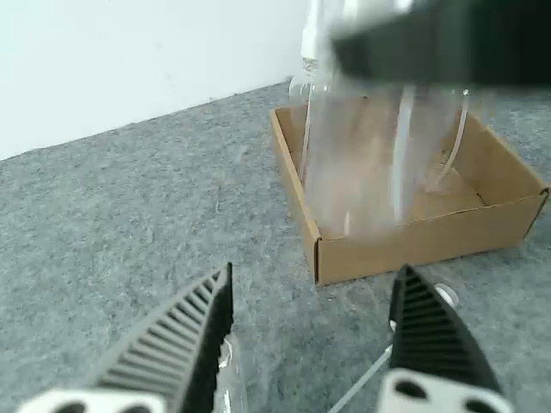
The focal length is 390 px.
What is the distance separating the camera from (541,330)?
213 millimetres

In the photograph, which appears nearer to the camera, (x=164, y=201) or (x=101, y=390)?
(x=101, y=390)

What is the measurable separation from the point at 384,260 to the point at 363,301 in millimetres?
30

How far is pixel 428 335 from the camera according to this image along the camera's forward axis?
8.9 centimetres

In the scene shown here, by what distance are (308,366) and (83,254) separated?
18.7cm

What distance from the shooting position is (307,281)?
0.248 meters

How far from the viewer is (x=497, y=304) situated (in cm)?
22.5

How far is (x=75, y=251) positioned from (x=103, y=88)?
0.197 m

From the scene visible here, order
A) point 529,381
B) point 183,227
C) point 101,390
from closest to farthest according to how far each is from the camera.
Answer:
point 101,390 < point 529,381 < point 183,227

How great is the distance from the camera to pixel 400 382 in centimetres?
7.4

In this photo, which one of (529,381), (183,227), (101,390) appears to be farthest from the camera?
(183,227)

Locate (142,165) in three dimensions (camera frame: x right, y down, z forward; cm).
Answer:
(-12.3, -4.2, 36.1)

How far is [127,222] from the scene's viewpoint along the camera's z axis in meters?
0.310

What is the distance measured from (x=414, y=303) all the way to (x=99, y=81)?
0.405 metres

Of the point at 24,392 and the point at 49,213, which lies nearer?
the point at 24,392

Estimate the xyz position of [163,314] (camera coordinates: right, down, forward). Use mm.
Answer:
(-28, 26, 97)

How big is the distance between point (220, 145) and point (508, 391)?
284 millimetres

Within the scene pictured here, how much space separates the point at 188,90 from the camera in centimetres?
43.9

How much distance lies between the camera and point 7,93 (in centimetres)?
38.1

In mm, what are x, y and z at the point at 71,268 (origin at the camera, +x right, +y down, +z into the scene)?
(-149, 42, 285)

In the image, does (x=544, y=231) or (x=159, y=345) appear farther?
(x=544, y=231)

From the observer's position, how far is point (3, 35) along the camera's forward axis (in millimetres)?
348

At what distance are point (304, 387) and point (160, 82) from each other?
0.347m
